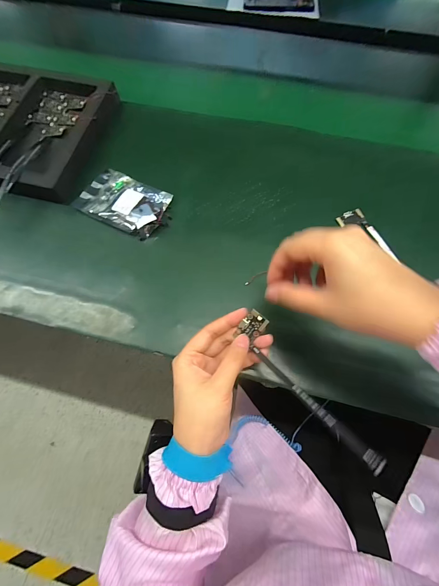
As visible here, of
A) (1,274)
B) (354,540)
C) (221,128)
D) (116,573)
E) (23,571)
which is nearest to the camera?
(116,573)

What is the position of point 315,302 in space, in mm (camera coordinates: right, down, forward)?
(75, 7, 211)

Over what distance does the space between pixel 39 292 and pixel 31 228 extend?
96 mm

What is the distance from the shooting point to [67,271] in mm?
352

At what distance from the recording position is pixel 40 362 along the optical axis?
41.57 inches

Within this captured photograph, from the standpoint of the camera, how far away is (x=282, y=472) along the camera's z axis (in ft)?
1.23

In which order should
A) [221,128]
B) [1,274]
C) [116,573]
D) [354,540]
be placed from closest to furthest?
[116,573]
[354,540]
[1,274]
[221,128]

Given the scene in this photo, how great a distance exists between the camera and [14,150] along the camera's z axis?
416mm

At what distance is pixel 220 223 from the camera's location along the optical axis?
0.38 metres

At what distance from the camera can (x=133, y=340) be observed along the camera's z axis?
0.31 metres

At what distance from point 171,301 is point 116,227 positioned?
0.13 meters

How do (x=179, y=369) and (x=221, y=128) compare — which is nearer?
(x=179, y=369)

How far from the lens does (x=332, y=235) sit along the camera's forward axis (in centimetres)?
19.6

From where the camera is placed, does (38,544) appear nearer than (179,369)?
No

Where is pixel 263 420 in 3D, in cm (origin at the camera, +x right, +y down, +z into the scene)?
(7.2, 20.9, 44.4)

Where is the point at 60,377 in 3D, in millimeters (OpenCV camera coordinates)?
(-595, 317, 1013)

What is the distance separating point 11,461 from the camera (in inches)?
35.97

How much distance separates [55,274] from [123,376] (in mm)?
755

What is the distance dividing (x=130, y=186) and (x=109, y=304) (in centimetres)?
17.9

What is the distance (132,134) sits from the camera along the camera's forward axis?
1.463 ft

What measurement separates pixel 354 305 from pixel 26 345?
1258 millimetres

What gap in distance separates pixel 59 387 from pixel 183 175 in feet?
3.12
